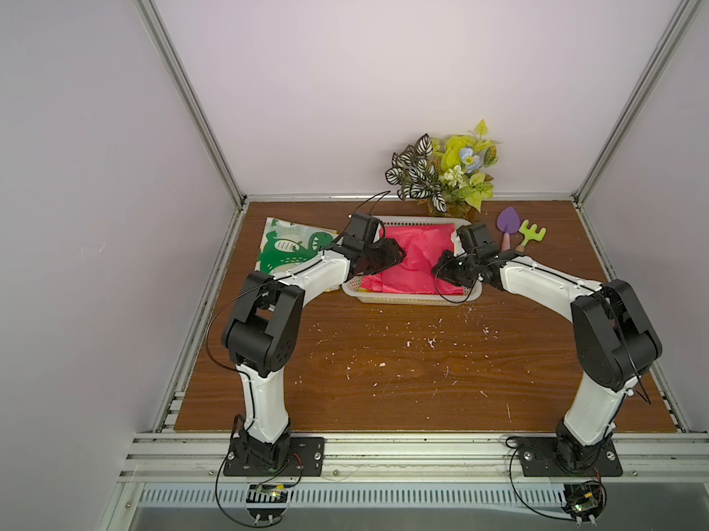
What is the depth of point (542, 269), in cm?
63.0
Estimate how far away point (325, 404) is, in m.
0.827
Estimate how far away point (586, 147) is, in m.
1.090
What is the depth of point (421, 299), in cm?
91.8
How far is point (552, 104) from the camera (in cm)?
102.5
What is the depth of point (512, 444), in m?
0.770
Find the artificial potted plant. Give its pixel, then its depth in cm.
(451, 174), 96.0 cm
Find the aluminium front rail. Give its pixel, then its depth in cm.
(490, 457), 76.1 cm
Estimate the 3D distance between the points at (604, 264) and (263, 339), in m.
1.042
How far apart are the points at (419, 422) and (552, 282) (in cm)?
44.9
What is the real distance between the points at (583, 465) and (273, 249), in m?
0.862
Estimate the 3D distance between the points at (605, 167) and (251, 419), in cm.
116.6
